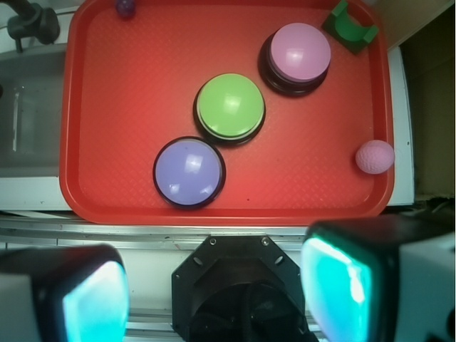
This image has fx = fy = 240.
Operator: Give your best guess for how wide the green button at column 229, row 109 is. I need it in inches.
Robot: 3.2
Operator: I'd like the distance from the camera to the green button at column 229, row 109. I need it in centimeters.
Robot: 25.9
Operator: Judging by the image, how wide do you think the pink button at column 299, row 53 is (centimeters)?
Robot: 7.1
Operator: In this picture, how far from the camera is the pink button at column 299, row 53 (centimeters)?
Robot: 26.1
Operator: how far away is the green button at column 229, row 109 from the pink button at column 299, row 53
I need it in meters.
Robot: 0.104
